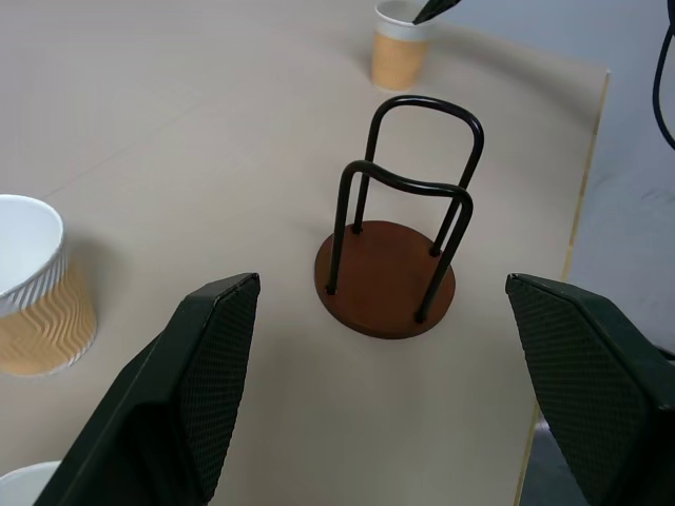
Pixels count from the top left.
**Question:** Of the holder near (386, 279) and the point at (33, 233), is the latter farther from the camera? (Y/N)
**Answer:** N

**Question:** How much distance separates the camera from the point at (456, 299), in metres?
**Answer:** It's about 0.273 metres away.

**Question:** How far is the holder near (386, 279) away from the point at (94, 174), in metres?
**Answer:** About 0.247 metres, straight-line.

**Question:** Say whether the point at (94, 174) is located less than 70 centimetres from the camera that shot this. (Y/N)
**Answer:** Y

